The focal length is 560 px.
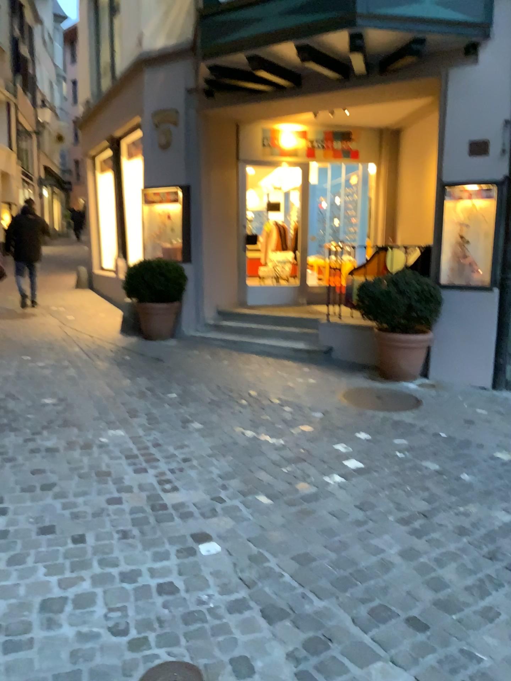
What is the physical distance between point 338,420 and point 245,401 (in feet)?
2.56

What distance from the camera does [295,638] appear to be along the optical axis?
189cm

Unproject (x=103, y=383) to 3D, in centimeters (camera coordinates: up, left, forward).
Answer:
(-44, 131, 490)

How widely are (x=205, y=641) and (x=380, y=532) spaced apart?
1.06 m

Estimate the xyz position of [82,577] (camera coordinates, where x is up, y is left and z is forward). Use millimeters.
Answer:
(-943, 663, 2168)

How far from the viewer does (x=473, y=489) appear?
10.2 ft

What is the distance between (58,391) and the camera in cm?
462

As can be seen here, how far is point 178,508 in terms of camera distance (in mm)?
2766

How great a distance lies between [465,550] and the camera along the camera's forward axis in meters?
2.47

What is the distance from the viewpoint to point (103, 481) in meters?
3.02

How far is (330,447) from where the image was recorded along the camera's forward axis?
3.64 m

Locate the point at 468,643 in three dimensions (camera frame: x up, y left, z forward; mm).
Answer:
(-1045, -719, 1889)

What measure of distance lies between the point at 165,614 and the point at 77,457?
1.54 metres

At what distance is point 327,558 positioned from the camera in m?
2.36

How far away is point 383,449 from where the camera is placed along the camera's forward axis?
3641 millimetres

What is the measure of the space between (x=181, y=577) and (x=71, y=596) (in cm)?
41

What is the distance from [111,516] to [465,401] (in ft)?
10.6
